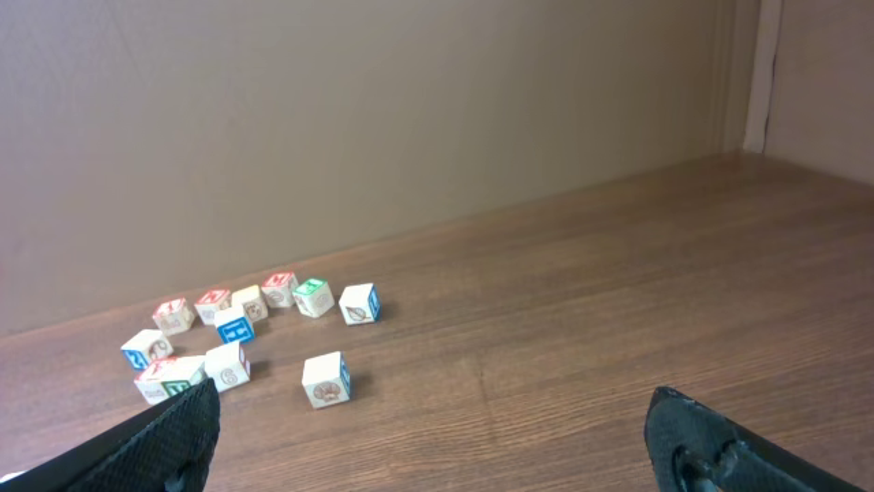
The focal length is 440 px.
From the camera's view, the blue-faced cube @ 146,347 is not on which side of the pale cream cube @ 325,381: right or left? right
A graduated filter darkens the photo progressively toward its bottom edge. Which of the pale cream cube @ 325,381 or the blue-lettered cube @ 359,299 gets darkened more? the pale cream cube
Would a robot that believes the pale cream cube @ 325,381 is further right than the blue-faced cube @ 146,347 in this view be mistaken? no
